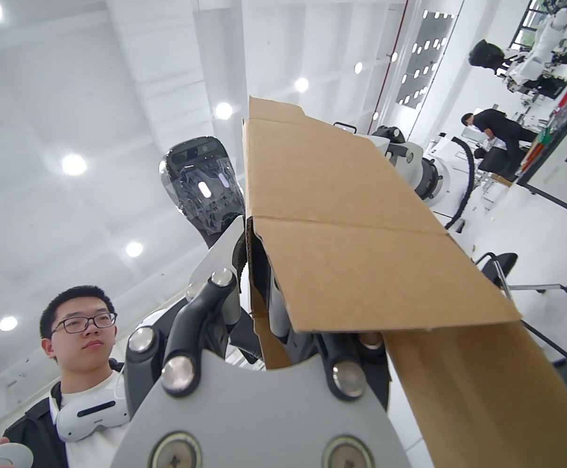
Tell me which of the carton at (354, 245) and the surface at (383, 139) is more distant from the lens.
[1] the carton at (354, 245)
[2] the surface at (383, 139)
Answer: [2] the surface at (383, 139)
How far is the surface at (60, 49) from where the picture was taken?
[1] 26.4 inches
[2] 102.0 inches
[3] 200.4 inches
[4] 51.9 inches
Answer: [2] 102.0 inches
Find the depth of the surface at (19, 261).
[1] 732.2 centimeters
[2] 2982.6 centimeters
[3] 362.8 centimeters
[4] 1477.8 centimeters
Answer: [3] 362.8 centimeters
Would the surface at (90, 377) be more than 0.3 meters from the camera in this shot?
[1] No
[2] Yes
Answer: [2] Yes
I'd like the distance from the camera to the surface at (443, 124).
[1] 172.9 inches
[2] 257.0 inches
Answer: [2] 257.0 inches
